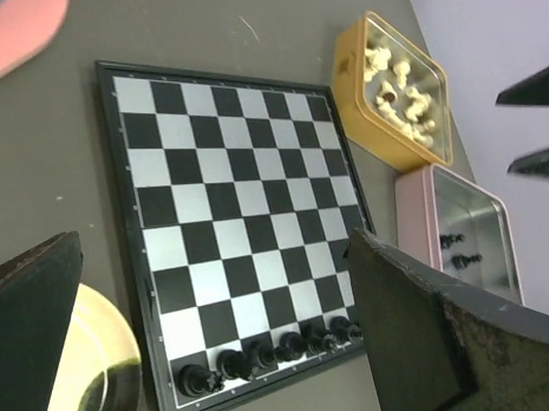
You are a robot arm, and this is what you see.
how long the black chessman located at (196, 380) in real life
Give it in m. 0.036m.
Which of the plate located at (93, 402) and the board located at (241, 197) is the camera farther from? The board.
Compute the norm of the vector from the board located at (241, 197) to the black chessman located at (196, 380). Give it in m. 0.174m.
